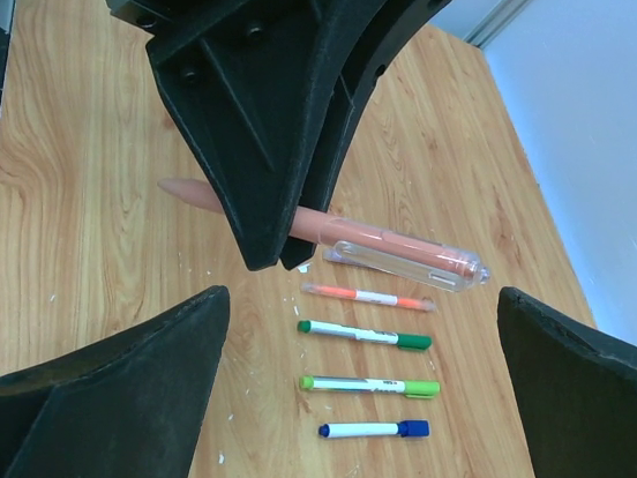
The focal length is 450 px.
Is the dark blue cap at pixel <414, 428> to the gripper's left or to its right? Should be right.
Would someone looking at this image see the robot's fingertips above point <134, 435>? Yes.
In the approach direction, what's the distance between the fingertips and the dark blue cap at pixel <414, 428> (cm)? 4.1 cm forward.
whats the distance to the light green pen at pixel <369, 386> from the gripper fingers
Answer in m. About 0.253 m straight-line.
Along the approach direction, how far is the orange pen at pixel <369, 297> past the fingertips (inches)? 5.9 in from the fingertips.
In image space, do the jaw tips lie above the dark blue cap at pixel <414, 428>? Yes.
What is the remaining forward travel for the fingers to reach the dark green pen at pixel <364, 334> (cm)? Roughly 11.1 cm ahead of the tips.
